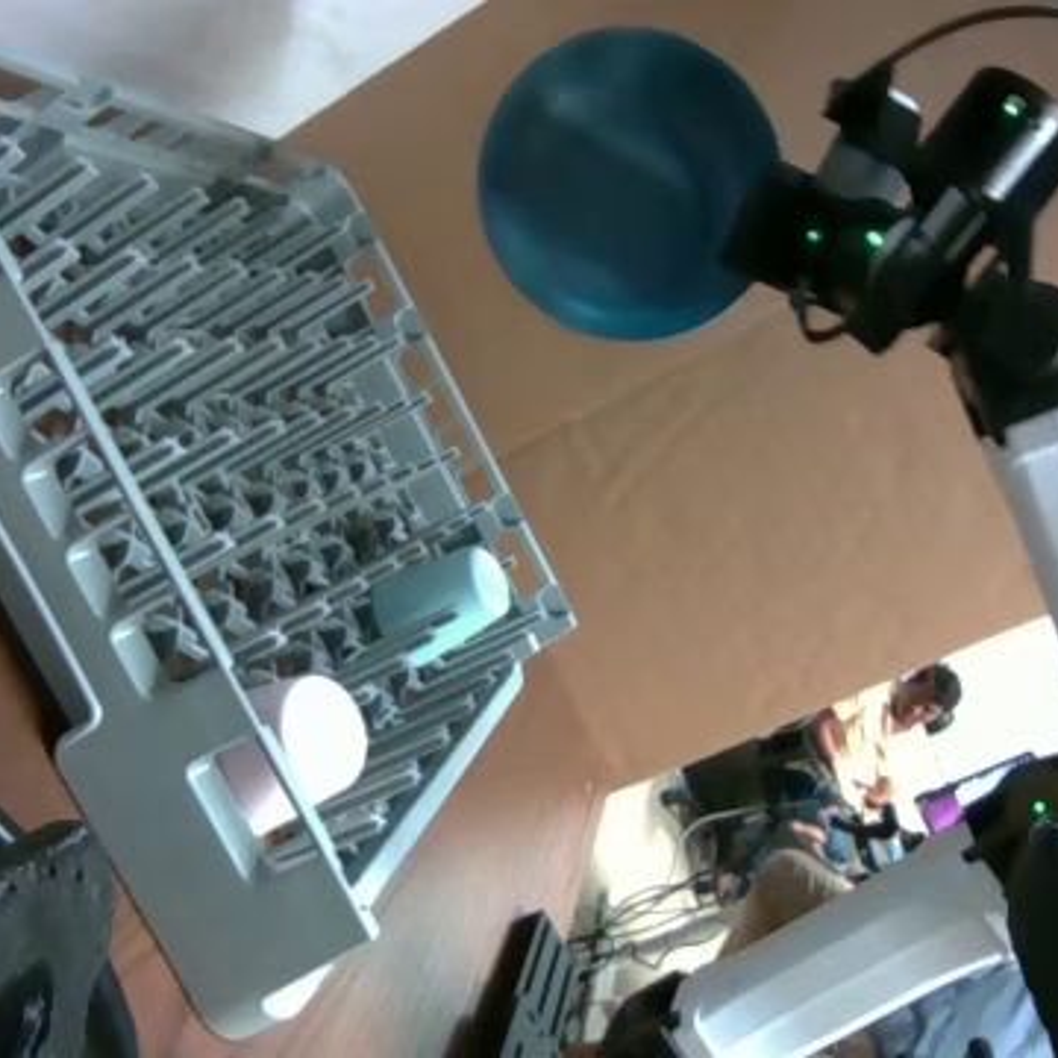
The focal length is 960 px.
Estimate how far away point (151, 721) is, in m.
0.42
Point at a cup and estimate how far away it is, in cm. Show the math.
Location: (445, 592)
Opposite edges: (379, 634), (503, 572)
Apparent span = sqrt((503 - 379)^2 + (634 - 572)^2) = 139 px
Actual span: about 10.4 cm
Distance = focal length * actual span / apparent span = 960 * 10.4 / 139 = 71.8 cm
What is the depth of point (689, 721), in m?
1.08
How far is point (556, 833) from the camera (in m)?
0.90
